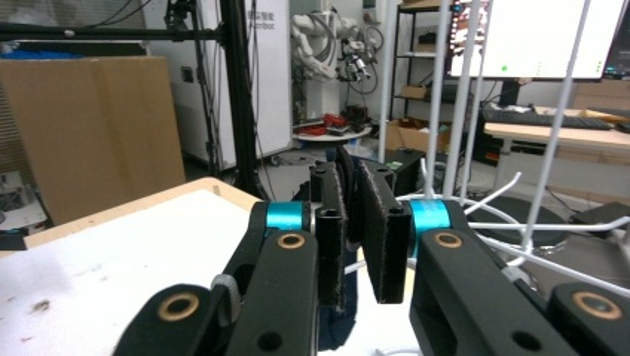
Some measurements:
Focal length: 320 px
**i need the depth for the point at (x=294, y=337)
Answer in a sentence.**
From the look of it, the point at (x=294, y=337) is 47 mm from the camera.

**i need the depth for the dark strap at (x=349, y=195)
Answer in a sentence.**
From the look of it, the dark strap at (x=349, y=195) is 121 mm from the camera.

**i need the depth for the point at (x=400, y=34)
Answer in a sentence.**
From the look of it, the point at (x=400, y=34) is 3136 mm from the camera.

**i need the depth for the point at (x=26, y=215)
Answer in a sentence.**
From the look of it, the point at (x=26, y=215) is 1707 mm from the camera.

